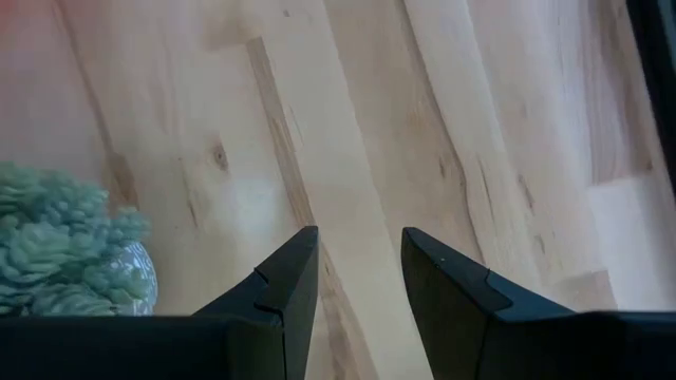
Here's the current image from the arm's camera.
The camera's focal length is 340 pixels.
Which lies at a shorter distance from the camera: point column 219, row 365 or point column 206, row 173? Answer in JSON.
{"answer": "point column 219, row 365"}

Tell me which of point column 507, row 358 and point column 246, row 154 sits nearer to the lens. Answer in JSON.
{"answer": "point column 507, row 358"}

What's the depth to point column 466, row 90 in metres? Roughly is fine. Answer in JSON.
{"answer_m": 0.22}

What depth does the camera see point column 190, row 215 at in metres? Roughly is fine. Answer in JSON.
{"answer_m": 0.22}

